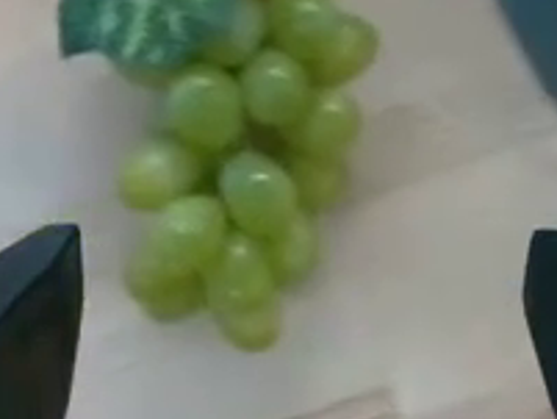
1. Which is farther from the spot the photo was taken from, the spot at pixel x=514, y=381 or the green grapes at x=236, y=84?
The spot at pixel x=514, y=381 is further away.
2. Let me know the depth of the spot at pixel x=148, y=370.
It's 26.3 centimetres away.
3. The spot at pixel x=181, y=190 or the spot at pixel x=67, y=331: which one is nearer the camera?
The nearer one is the spot at pixel x=67, y=331.
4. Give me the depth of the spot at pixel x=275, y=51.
Maybe 21.0 centimetres.
